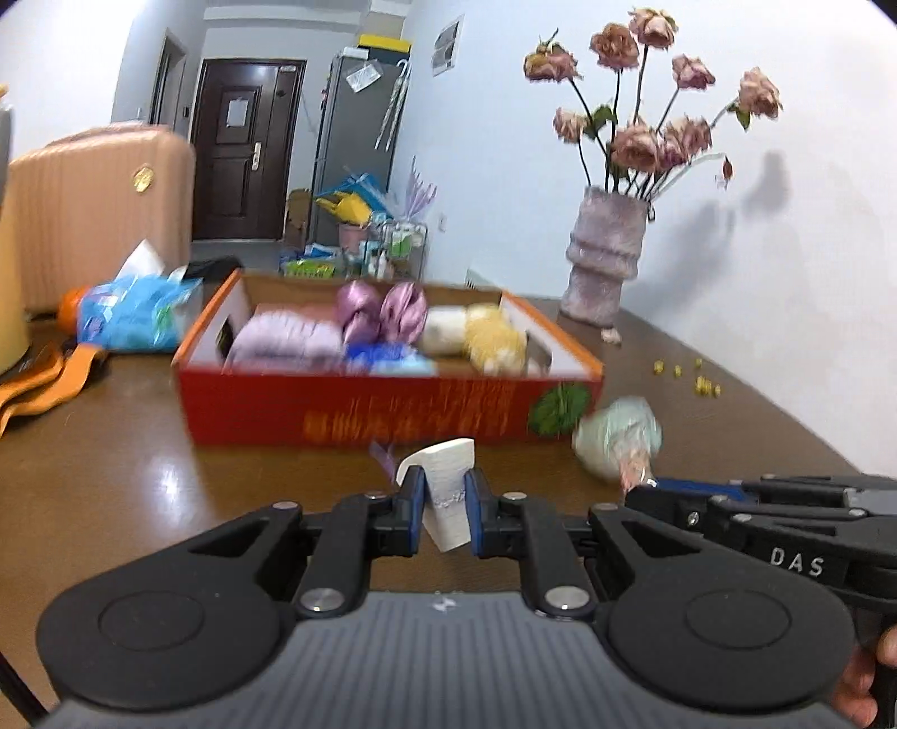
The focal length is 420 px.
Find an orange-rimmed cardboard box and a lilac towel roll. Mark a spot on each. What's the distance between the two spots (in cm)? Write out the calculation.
Orange-rimmed cardboard box: at (229, 408), depth ≈ 25.4 cm
Lilac towel roll: at (356, 299), depth ≈ 39.7 cm
Difference in the image plane ≈ 11.2 cm
Depth difference = 39.7 - 25.4 = 14.3 cm
Total distance = sqrt(difference in the image plane^2 + depth difference^2) = sqrt(11.2^2 + 14.3^2) = 18.2 cm
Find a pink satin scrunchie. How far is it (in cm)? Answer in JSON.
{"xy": [403, 314], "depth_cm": 44.9}
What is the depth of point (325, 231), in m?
2.906
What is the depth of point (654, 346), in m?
0.684
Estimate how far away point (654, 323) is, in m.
0.838
